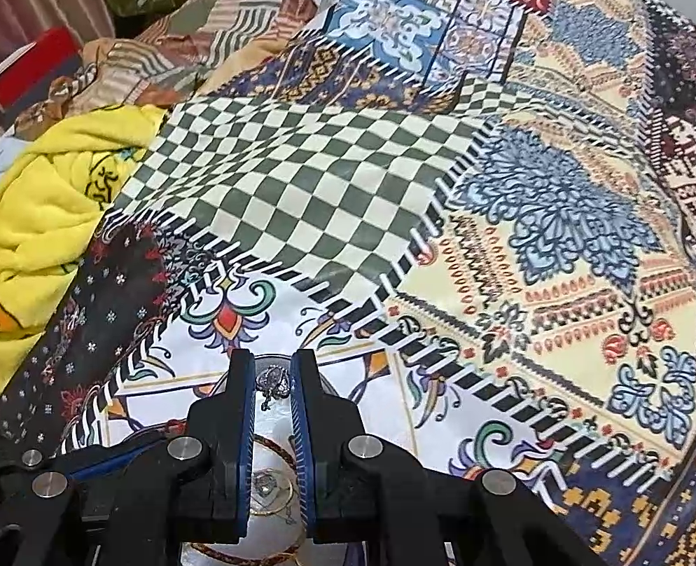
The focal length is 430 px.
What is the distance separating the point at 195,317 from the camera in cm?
20.2

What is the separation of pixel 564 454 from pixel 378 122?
8.20 inches

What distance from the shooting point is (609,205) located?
0.721 ft

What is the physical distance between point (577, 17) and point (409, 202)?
44.8 centimetres

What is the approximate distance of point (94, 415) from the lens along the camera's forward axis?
0.595 feet

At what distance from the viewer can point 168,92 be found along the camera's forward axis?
24.91 inches

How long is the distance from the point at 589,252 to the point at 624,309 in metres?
0.034

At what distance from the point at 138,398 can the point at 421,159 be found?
0.632 feet

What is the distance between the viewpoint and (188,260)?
233 millimetres

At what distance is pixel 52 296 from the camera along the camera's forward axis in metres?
0.335

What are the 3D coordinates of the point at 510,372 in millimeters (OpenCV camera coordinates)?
(72, 39, 177)

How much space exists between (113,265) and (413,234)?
0.651 feet

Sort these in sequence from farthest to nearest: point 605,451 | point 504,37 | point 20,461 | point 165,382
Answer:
point 504,37 → point 165,382 → point 605,451 → point 20,461

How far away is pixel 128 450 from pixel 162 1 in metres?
1.537

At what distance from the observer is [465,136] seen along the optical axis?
0.248 metres

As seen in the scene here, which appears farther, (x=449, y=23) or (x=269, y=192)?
(x=449, y=23)

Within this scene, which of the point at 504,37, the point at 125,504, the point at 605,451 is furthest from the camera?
the point at 504,37

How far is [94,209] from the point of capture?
37.4 cm

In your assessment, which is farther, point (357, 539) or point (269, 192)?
point (269, 192)

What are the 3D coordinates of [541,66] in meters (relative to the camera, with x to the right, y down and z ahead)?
(0.227, -0.231, 0.404)

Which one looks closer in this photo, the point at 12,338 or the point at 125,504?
the point at 125,504

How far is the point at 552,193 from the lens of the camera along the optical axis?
21.7cm

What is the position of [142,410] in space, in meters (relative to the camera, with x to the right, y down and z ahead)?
(-0.097, 0.063, 0.186)
